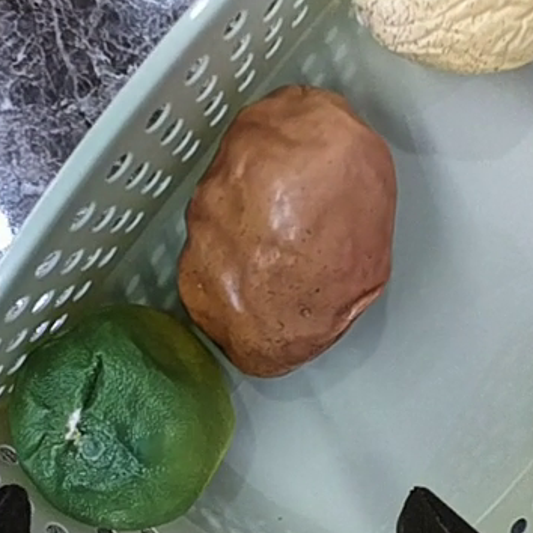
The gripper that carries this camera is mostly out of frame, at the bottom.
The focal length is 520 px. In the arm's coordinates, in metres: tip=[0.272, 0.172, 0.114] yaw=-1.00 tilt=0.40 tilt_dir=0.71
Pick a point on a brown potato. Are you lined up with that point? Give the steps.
Brown potato: pixel (285, 258)
Where the gripper would land: (226, 422)
Offset right in the image: about 0.016 m
Offset up in the image: about 0.050 m
Image right, in the arm's axes = (cos(yaw), sin(yaw)) = (cos(-1.00), sin(-1.00)) = (0.540, -0.841)
Image up, in the arm's axes = (-sin(yaw), cos(yaw)) = (0.841, 0.540)
Move = offset right * image right + offset up * image up = 0.016 * (0.540, -0.841) + 0.050 * (0.841, 0.540) = (0.051, 0.014) m
New position = tip + move = (0.272, 0.172) + (0.051, 0.014) = (0.323, 0.186) m
Length of the move = sqrt(0.051^2 + 0.014^2) = 0.053 m
Lined up (within 0.02 m)? 0.053 >= 0.02, so no
